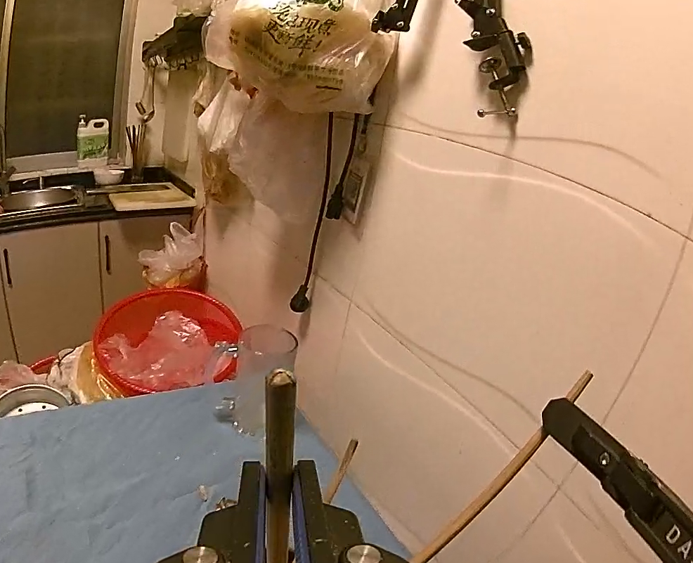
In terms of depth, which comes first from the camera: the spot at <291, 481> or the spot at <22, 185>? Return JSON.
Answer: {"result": "spot at <291, 481>"}
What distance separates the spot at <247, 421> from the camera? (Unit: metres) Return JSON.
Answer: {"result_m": 0.58}
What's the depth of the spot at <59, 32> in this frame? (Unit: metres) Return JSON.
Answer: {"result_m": 1.39}
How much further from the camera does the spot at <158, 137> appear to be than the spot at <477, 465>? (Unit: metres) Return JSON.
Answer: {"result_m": 1.20}
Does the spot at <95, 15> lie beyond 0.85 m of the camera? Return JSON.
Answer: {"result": true}
